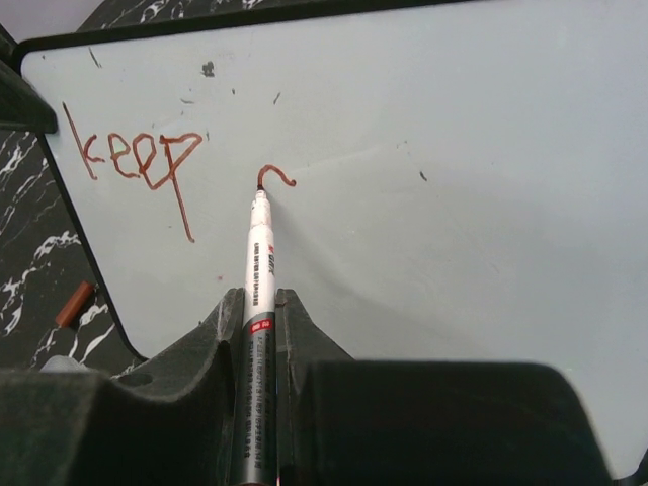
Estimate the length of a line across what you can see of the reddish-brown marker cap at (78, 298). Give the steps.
Real size ~ 4.4 cm
Opposite edges: (59, 326), (90, 283)
Apparent size = sqrt((90 - 59)**2 + (326 - 283)**2) = 53 px
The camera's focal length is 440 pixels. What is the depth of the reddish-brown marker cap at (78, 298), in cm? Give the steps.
Depth = focal length * real size / apparent size = 440 * 4.4 / 53 = 36.5 cm
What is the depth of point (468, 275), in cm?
17.3
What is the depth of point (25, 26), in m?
0.595
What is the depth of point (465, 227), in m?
0.163
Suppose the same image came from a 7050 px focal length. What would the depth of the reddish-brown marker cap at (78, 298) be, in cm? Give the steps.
Depth = focal length * real size / apparent size = 7050 * 4.4 / 53 = 585.3 cm
